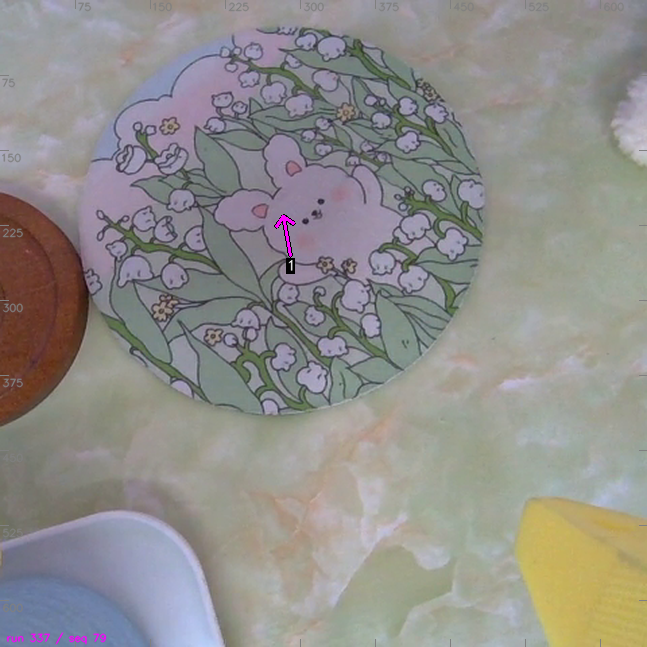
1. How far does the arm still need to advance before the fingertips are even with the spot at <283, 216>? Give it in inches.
I'd say 6.3 inches.
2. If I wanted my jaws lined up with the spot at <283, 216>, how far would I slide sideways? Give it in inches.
I'd say 0.6 inches to the right.
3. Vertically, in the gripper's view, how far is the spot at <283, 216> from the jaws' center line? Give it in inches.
A correction of 0.7 inches up.
